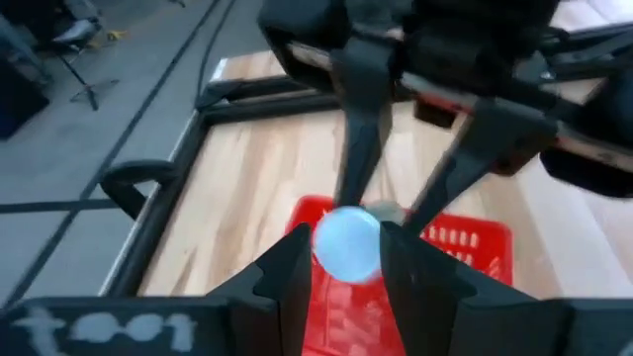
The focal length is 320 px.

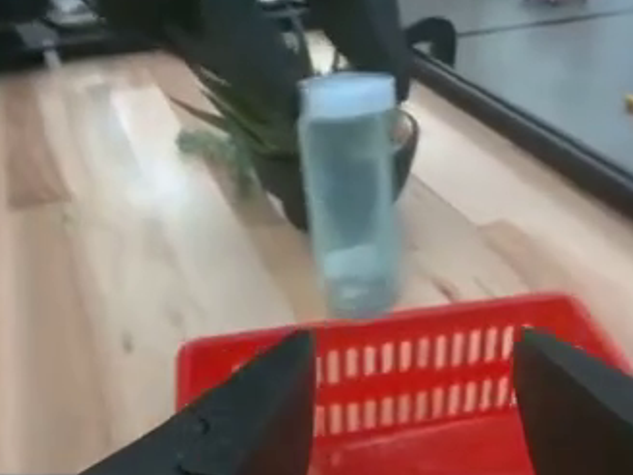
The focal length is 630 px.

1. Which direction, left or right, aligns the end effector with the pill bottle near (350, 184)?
left
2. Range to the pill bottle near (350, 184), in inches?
6 inches
